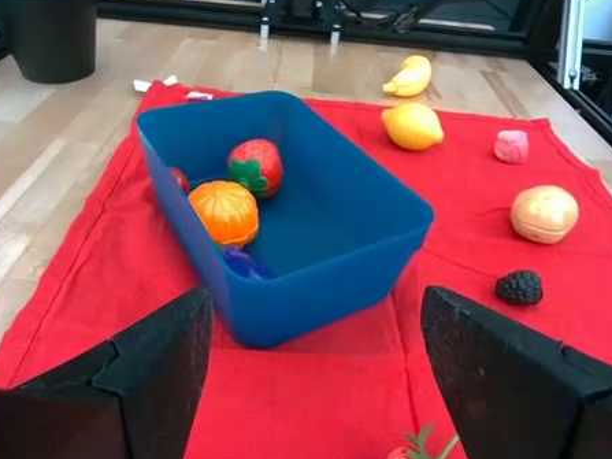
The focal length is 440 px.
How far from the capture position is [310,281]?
0.209 m

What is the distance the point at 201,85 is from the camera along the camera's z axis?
50.2 centimetres

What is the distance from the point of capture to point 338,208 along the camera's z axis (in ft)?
1.081

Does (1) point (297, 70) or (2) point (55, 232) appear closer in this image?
(2) point (55, 232)

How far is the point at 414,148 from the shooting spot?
1.395 feet

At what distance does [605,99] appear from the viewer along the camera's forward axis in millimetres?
720

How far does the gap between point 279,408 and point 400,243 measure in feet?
0.332

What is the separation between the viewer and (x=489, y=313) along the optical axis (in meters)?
0.090

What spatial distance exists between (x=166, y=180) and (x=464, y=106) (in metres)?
0.400

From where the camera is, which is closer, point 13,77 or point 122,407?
point 122,407

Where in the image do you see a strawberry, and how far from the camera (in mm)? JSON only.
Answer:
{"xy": [255, 166], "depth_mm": 320}

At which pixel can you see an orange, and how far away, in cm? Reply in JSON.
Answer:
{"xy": [223, 210], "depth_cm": 27.7}

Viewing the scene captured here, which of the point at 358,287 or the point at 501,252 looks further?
the point at 501,252

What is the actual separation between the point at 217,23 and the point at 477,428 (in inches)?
27.89

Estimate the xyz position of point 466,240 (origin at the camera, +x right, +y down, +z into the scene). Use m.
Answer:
(0.116, 0.008, 0.334)

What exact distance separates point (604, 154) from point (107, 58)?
0.578 m

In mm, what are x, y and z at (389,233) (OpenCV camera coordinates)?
(52, 3, 288)

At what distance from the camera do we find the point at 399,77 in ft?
1.748

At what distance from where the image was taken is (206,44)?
0.609 metres
